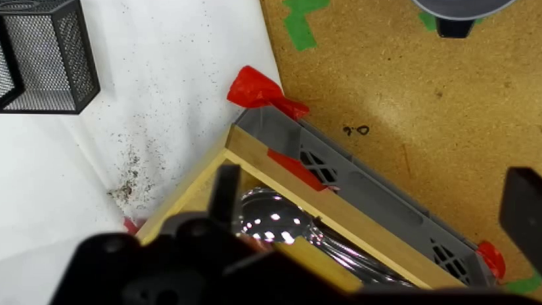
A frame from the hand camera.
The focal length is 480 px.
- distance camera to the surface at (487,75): 51.3 cm
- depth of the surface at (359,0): 48.1 cm
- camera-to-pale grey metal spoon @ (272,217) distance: 43.3 cm
